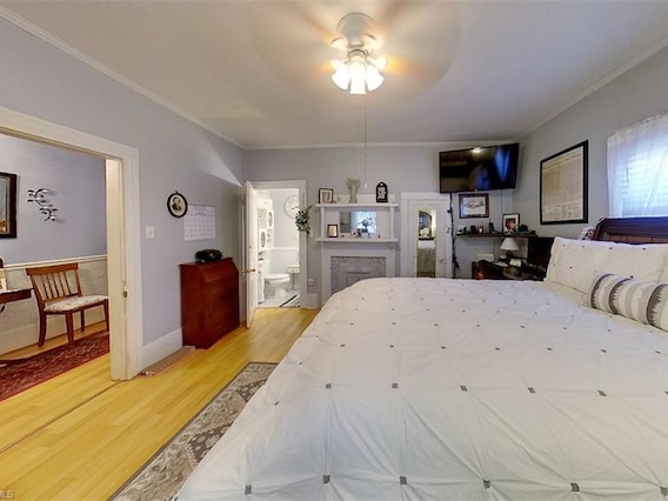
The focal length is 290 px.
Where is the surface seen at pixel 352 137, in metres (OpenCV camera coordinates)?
(0.27, -1.63, 4.16)

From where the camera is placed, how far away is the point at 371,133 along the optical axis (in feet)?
13.0

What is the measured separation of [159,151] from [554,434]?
3526mm

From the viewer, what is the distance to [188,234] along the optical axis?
11.2 ft

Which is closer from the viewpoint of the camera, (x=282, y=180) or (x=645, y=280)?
(x=645, y=280)

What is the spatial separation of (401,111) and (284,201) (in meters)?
4.18

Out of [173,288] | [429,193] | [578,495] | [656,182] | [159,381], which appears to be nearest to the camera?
[578,495]

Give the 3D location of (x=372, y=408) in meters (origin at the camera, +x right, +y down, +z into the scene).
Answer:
(0.12, 0.47, 0.87)

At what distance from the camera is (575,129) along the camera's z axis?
2.89m

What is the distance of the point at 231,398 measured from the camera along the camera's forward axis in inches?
90.4

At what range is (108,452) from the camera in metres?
1.77

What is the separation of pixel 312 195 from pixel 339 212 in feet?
1.70

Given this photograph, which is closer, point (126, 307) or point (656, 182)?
point (656, 182)

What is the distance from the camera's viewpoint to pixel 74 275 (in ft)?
12.6

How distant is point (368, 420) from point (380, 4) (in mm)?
2056

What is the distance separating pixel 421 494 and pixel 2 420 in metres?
2.88

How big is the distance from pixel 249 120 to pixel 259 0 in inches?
77.9

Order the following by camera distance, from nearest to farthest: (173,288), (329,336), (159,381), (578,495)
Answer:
(578,495) < (329,336) < (159,381) < (173,288)

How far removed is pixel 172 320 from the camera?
3.16 metres

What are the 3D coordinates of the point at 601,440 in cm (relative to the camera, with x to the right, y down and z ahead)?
(71, 50, 76)

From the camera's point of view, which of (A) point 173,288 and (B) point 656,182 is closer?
(B) point 656,182

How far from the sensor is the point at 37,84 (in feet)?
6.30

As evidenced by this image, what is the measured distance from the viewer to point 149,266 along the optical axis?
2.86 m
